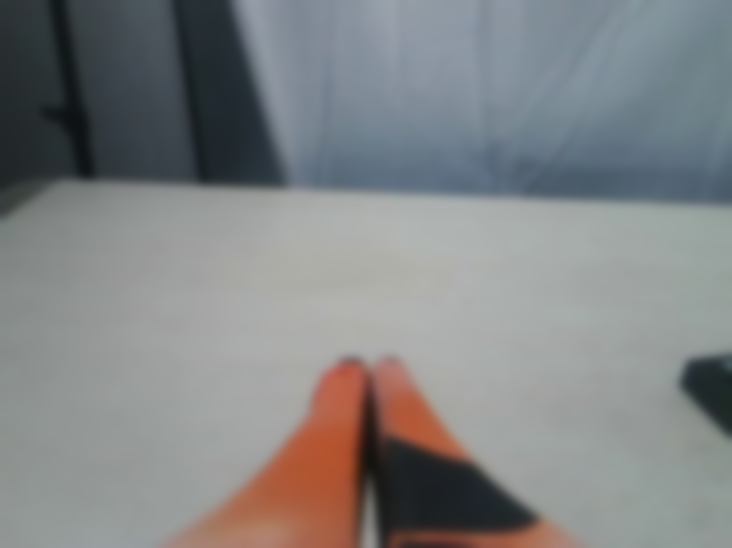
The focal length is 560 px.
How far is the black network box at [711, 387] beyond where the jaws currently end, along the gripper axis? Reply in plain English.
Around 220 mm forward.

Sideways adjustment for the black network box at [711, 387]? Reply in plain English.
It's 229 mm right.

